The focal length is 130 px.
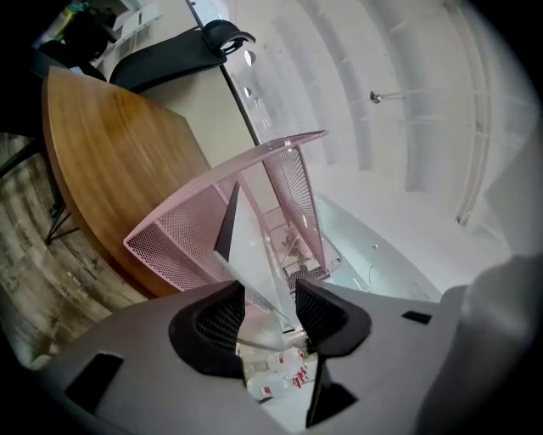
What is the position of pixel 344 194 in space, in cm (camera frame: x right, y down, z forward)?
(154.8, -47.5, 253.3)

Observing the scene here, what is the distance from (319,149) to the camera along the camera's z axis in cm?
415.1

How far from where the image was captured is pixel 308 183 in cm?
12.1

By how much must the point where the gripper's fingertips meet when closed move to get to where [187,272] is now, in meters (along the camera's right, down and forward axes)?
(-0.163, 0.050, 0.089)

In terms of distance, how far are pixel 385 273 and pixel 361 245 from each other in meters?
0.979

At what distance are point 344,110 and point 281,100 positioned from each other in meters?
2.803

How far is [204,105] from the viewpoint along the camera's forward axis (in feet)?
1.481

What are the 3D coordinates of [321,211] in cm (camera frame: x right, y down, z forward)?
(156.8, -13.3, 395.5)

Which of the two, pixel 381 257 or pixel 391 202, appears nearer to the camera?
pixel 391 202

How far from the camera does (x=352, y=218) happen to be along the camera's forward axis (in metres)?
2.023

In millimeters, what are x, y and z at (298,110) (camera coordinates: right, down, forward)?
(923, -3775, 3743)

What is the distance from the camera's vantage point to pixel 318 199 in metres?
3.356

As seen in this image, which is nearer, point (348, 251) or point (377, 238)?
point (377, 238)

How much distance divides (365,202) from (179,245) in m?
2.670

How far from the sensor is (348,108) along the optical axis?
2259 mm

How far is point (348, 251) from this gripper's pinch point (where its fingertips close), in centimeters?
389.4

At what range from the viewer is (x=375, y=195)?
206.6 centimetres

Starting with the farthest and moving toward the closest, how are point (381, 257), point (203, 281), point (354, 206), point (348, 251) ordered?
point (348, 251), point (381, 257), point (354, 206), point (203, 281)

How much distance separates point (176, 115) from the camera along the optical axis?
36.9cm

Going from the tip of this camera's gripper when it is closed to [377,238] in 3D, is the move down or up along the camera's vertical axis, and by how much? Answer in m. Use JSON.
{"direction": "down", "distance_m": 0.267}

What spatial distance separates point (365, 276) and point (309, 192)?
11.912ft

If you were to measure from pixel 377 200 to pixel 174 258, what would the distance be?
9.138ft

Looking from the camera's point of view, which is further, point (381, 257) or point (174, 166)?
point (381, 257)

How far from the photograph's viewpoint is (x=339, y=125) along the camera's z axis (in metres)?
2.819

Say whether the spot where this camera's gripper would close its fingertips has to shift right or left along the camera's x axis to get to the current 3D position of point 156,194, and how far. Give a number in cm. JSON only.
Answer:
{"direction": "left", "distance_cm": 24.6}

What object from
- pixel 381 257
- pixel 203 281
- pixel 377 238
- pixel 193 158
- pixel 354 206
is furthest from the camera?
pixel 381 257

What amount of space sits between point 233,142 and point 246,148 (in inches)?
2.80
